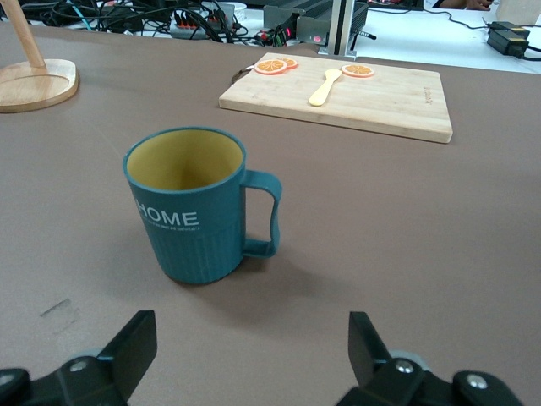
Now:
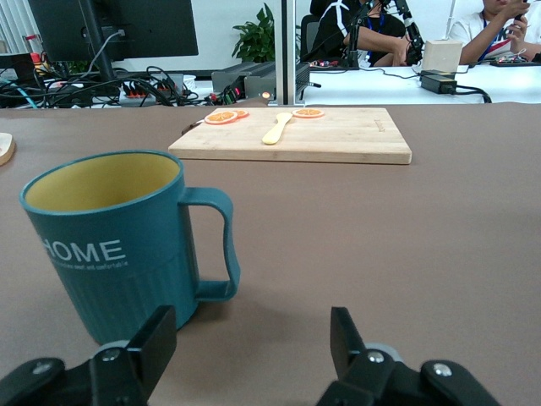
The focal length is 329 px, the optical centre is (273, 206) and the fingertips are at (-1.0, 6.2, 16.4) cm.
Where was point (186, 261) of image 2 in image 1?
[239, 226]
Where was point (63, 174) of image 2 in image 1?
[151, 146]
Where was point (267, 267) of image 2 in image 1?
[301, 232]
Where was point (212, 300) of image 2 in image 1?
[255, 256]
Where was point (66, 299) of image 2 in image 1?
[143, 237]
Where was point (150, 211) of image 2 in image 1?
[220, 193]
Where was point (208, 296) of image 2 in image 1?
[252, 252]
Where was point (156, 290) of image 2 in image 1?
[216, 248]
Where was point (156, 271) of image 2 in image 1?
[218, 234]
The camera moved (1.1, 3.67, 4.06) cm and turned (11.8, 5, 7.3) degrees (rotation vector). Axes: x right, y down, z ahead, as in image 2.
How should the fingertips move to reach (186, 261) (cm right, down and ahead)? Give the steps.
Match in image 1: (239, 226)
Lens distortion: small
Without the rotation = (239, 226) rotated by (-11.8, -5, -7.3) degrees = (215, 303)
Disparity in y = 303 − 261 = 42 px
Pixels from centre = 303 − 206 = 97 px
Depth = (focal length × move down − pixels from centre × move ahead) / disparity = (329 × 3.67 − 97 × 4.06) / 42 = (1207.43 − 393.82) / 42 = 813.61 / 42 = 19.4 cm
Right of the camera = (x − centre x) × depth / focal length = (186 − 273) × 19.4 / 329 = -5.1 cm
Down from the camera = (y − centre y) × depth / focal length = (261 − 206) × 19.4 / 329 = 3.2 cm
Offset = (right, down, depth) − fingertips = (-5.1, 3.2, 19.4) − (-1.0, 6.2, 16.4) = (-4.1, -3.0, 3.0) cm
Between the fingers? no
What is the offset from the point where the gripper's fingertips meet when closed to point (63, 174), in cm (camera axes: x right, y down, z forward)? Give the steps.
Match in image 1: (151, 146)
Lens distortion: small
Without the rotation = (151, 146) rotated by (-11.8, -5, -7.3) degrees = (116, 232)
Disparity in y = 232 − 174 = 58 px
Pixels from centre = 232 − 206 = 26 px
Depth = (focal length × move down − pixels from centre × move ahead) / disparity = (329 × 3.67 − 26 × 4.06) / 58 = (1207.43 − 105.56) / 58 = 1101.87 / 58 = 19.0 cm
Right of the camera = (x − centre x) × depth / focal length = (63 − 273) × 19.0 / 329 = -12.1 cm
Down from the camera = (y − centre y) × depth / focal length = (174 − 206) × 19.0 / 329 = -1.8 cm
Offset = (right, down, depth) − fingertips = (-12.1, -1.8, 19.0) − (-1.0, 6.2, 16.4) = (-11.1, -8.0, 2.6) cm
Between the fingers? no
